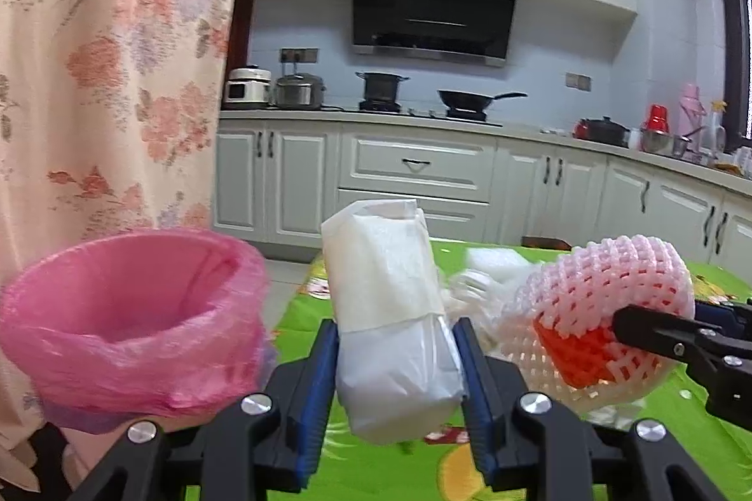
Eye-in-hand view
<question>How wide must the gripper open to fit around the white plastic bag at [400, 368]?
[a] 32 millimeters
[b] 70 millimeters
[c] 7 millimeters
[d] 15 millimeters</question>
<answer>[a] 32 millimeters</answer>
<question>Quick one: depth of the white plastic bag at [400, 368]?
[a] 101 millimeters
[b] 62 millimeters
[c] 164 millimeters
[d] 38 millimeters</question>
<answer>[a] 101 millimeters</answer>
